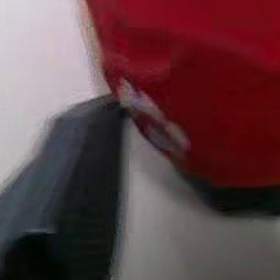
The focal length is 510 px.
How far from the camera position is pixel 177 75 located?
0.244ft

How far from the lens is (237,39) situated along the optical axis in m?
0.067

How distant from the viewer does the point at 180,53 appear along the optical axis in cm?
7.1

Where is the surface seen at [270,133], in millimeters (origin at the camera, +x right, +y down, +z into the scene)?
(21, -1, 79)

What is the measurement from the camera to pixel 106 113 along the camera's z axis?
9.2 centimetres

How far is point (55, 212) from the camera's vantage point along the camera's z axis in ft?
0.226

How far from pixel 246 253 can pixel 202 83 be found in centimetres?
3.9

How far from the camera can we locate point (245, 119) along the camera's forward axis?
0.253 ft

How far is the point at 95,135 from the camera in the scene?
0.086 metres

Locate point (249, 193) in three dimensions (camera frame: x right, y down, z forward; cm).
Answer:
(2.0, 0.9, 9.1)

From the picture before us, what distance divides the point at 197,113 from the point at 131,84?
12 millimetres

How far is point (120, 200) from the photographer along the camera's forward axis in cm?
9.7

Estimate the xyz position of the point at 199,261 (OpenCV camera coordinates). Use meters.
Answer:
(0.011, 0.023, 0.097)

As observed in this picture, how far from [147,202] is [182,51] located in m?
0.045

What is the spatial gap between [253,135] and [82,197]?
2.8cm

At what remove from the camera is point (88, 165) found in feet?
0.265
